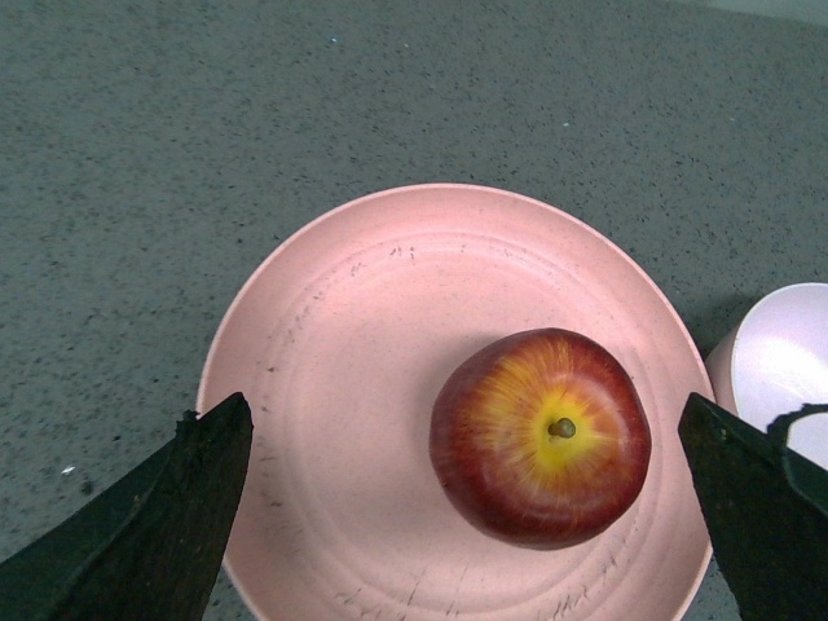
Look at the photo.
> For horizontal alignment with the stationary gripper, must the plate at column 343, row 335 be moved to the left? Yes or no?
No
> What horizontal direction, left or right, takes the plate at column 343, row 335 to the bowl at column 769, row 365 in this picture?
right
> Answer farther or closer: relative to the camera, which way must the apple at column 541, row 443 move to reach the bowl at column 769, row 365?
farther
> To get to the bowl at column 769, row 365, must the apple at column 541, row 443 move right or left in the picture?
right
